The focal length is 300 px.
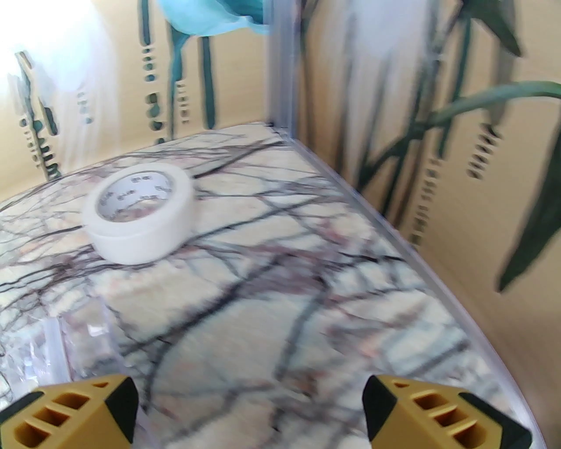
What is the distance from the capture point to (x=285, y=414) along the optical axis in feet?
0.509

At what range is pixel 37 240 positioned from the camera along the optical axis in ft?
0.898

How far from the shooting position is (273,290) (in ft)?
0.746

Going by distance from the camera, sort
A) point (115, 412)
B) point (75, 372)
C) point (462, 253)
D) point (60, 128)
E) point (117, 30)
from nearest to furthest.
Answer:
point (115, 412) < point (75, 372) < point (462, 253) < point (117, 30) < point (60, 128)

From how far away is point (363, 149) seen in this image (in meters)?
0.351

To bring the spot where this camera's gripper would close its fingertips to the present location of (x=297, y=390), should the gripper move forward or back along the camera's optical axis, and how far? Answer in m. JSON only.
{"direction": "forward", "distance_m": 0.078}

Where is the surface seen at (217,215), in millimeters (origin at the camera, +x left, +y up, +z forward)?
(36, 11, 294)

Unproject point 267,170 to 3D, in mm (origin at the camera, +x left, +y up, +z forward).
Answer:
(-17, 68, 353)

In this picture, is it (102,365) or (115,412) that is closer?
(115,412)

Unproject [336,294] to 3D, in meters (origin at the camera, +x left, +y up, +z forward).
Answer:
(-0.066, -0.053, 0.222)

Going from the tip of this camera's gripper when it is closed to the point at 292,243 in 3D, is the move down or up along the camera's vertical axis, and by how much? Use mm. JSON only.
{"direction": "up", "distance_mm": 34}

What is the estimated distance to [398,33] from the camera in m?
0.225

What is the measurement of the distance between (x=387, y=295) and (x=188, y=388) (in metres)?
0.167

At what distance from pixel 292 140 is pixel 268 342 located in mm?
388

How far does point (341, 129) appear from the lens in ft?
1.250

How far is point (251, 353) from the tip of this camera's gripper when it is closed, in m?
0.106

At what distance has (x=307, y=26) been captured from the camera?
353 millimetres

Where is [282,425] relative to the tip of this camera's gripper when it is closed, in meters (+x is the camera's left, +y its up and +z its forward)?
(-0.016, -0.074, 0.060)

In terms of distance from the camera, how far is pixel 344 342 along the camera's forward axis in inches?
7.51

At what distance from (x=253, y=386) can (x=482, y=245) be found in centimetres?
23.9

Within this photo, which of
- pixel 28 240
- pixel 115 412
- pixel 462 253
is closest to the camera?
pixel 115 412

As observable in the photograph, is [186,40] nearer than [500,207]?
No

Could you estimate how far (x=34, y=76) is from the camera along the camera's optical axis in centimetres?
28.6

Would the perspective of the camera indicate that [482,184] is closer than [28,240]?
Yes

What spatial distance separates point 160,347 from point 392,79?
33.8 cm

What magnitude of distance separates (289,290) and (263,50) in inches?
15.47

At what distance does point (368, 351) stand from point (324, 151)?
1.079 ft
